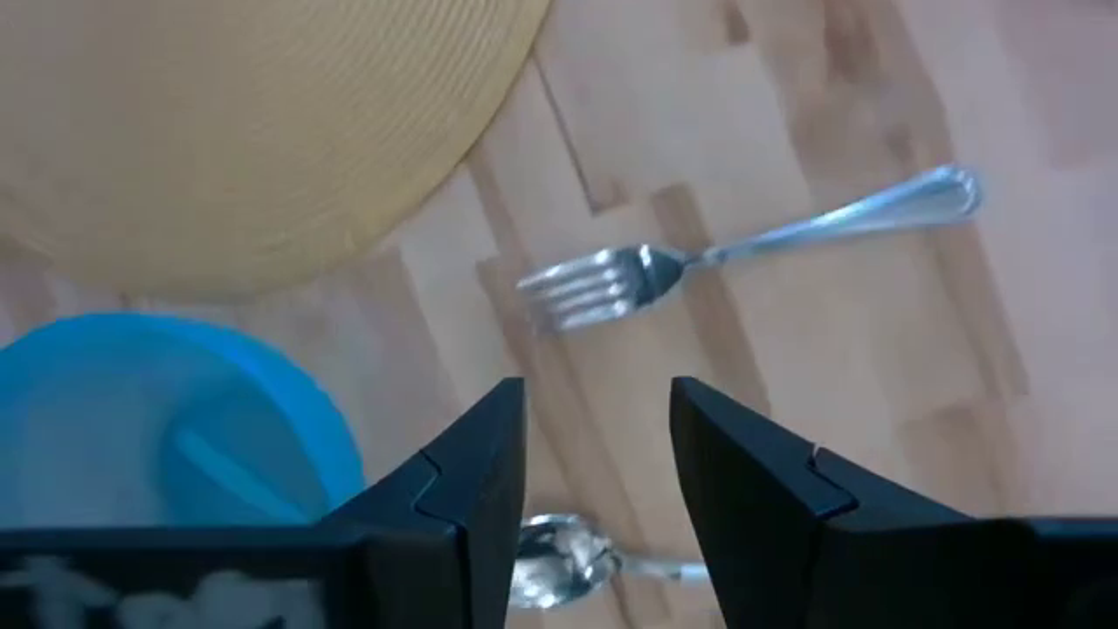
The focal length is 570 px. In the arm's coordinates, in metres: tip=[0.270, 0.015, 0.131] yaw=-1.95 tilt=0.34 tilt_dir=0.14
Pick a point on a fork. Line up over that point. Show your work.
Fork: pixel (587, 290)
Going straight down, the gripper lands at: (636, 332)
Gap right in the image: about -0.021 m
Gap up in the image: about 0.018 m
Image right, in the arm's axes = (cos(yaw), sin(yaw)) = (cos(-1.95), sin(-1.95)) = (-0.370, -0.929)
Image up, in the arm's axes = (-sin(yaw), cos(yaw)) = (0.929, -0.370)
Move = gap right * image right + gap up * image up = -0.021 * (-0.370, -0.929) + 0.018 * (0.929, -0.370) = (0.024, 0.013) m
New position = tip + move = (0.270, 0.015) + (0.024, 0.013) = (0.294, 0.028) m
Length of the move = sqrt(0.024^2 + 0.013^2) = 0.027 m
Lined up before the move (within 0.02 m)? 0.027 >= 0.02, so no
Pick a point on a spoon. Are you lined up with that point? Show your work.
Spoon: pixel (568, 558)
Going straight down, the gripper lands at: (636, 332)
Gap right in the image: about -0.028 m
Gap up in the image: about -0.100 m
Image right, in the arm's axes = (cos(yaw), sin(yaw)) = (cos(-1.95), sin(-1.95)) = (-0.370, -0.929)
Image up, in the arm's axes = (-sin(yaw), cos(yaw)) = (0.929, -0.370)
Move = gap right * image right + gap up * image up = -0.028 * (-0.370, -0.929) + (-0.100) * (0.929, -0.370) = (-0.083, 0.063) m
New position = tip + move = (0.270, 0.015) + (-0.083, 0.063) = (0.187, 0.078) m
Length of the move = sqrt((-0.083)^2 + 0.063^2) = 0.104 m
Lined up (within 0.02 m)? 0.104 >= 0.02, so no
